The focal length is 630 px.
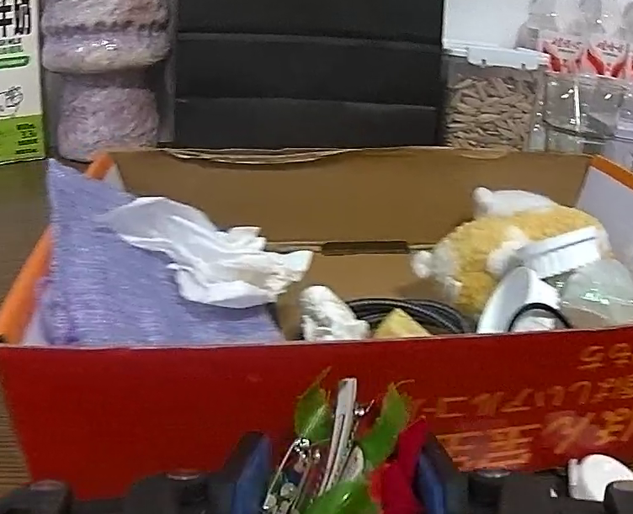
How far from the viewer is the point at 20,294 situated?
0.619ft

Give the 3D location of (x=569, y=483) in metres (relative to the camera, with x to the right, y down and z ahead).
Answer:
(0.095, 0.085, 0.213)

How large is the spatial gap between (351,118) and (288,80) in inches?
2.83

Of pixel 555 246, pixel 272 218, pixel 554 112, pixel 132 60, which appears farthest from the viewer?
pixel 554 112

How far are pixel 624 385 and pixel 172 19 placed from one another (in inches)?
22.03

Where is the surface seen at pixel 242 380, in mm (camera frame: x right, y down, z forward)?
(-21, 35, 174)

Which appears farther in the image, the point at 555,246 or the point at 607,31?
the point at 607,31

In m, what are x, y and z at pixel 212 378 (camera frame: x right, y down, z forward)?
(-0.029, 0.034, 0.173)

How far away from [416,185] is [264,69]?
0.834 ft

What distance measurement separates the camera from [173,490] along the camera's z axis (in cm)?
9.4

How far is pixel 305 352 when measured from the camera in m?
0.173

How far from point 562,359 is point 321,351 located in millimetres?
79

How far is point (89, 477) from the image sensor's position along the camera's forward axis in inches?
7.30

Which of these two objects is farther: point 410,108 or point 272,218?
point 410,108

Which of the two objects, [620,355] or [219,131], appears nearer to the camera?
[620,355]

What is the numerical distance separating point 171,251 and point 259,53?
0.374 meters

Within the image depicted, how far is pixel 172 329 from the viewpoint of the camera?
0.758 feet

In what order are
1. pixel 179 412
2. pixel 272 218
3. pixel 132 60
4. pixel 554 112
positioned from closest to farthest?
1. pixel 179 412
2. pixel 272 218
3. pixel 132 60
4. pixel 554 112

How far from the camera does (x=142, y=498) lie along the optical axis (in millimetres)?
89

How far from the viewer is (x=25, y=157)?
0.620 m

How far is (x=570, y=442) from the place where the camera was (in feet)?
0.685

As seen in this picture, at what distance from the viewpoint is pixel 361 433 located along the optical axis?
0.456 feet

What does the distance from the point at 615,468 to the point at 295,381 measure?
0.129 metres
